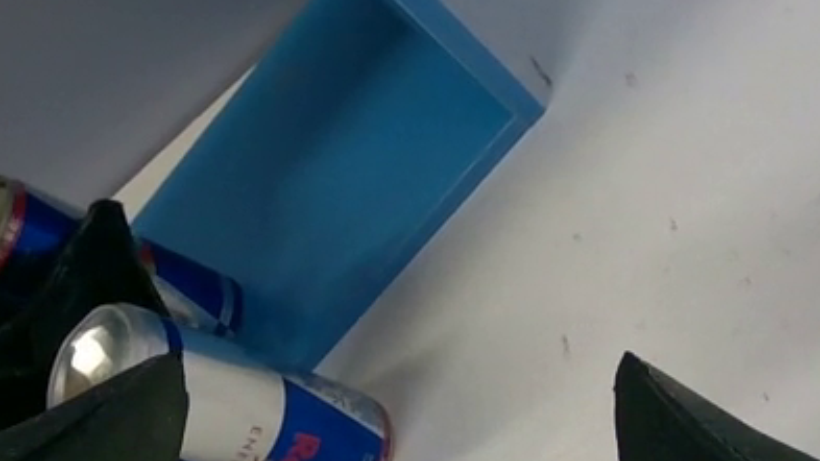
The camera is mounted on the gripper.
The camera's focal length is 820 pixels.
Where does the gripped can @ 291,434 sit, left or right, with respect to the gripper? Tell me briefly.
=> Pretty sure it's left.
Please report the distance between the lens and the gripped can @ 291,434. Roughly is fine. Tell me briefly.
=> That's 310 millimeters.
